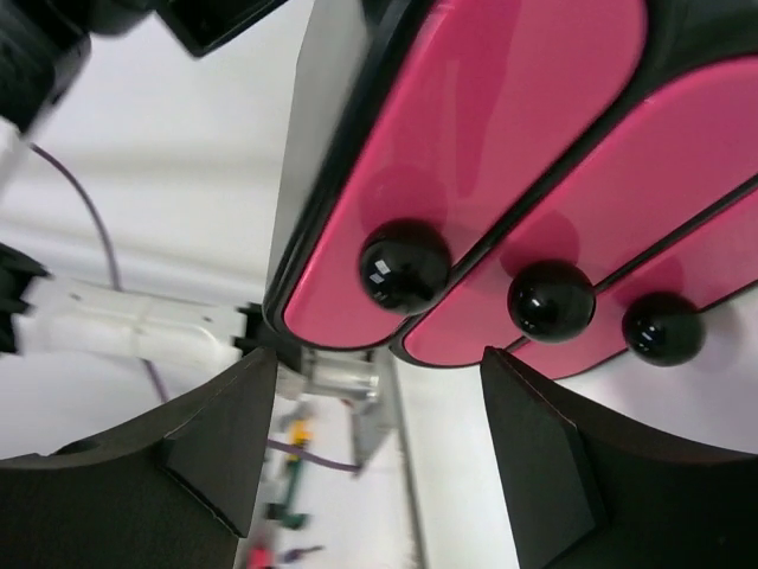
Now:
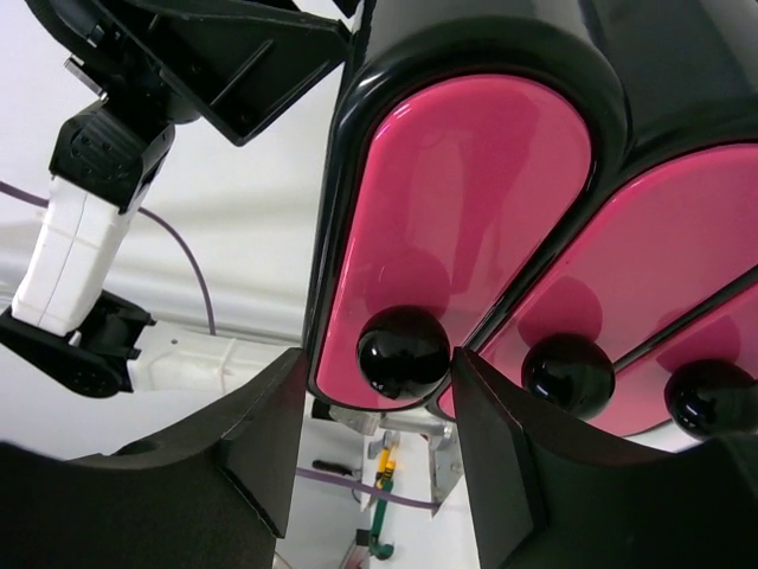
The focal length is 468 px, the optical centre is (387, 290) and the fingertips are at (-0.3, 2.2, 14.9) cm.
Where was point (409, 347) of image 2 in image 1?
[415, 261]
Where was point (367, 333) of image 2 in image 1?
[375, 244]
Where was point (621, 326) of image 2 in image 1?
[601, 252]
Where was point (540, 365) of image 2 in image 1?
[528, 289]
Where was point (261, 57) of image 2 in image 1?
out of view
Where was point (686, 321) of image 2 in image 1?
[653, 252]
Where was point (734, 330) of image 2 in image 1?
[679, 268]
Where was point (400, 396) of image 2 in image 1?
[396, 309]
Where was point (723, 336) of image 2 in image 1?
[670, 273]
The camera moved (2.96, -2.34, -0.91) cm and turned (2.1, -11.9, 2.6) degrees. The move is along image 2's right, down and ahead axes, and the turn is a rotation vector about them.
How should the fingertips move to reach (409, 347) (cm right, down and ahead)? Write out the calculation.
Match in image 1: (415, 261)
Lens distortion: small
With the camera's turn undone = (415, 261) rotated by (-2.1, 11.9, -2.6) degrees = (514, 274)
Parallax in x = 514 - 409 = 105 px
Pixels from centre = 514 - 387 = 127 px
Depth = (focal length · move right - pixels from centre · move ahead) / parallax = (468 · 2.96 - 127 · (-0.91)) / 105 = (1385.28 - (-115.57)) / 105 = 1500.85 / 105 = 14.3 cm
Right of the camera = (x - centre x) · depth / focal length = (409 - 387) · 14.3 / 468 = 0.7 cm
Down from the camera = (y - centre y) · depth / focal length = (347 - 290) · 14.3 / 468 = 1.7 cm
Offset = (right, down, depth) - fingertips = (0.7, 1.7, 14.3) - (-0.3, 2.2, 14.9) = (1.0, -0.5, -0.6) cm
Between the fingers? yes
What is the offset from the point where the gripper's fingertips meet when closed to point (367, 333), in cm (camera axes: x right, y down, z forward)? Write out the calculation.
Match in image 1: (375, 244)
Lens distortion: small
With the camera's turn undone = (375, 244) rotated by (-2.1, 11.9, -2.6) degrees = (471, 259)
Parallax in x = 471 - 367 = 104 px
Pixels from centre = 471 - 387 = 84 px
Depth = (focal length · move right - pixels from centre · move ahead) / parallax = (468 · 2.96 - 84 · (-0.91)) / 104 = (1385.28 - (-76.44)) / 104 = 1461.72 / 104 = 14.1 cm
Right of the camera = (x - centre x) · depth / focal length = (367 - 387) · 14.1 / 468 = -0.6 cm
Down from the camera = (y - centre y) · depth / focal length = (333 - 290) · 14.1 / 468 = 1.3 cm
Offset = (right, down, depth) - fingertips = (-0.6, 1.3, 14.1) - (-0.3, 2.2, 14.9) = (-0.3, -0.9, -0.8) cm
Between the fingers? maybe
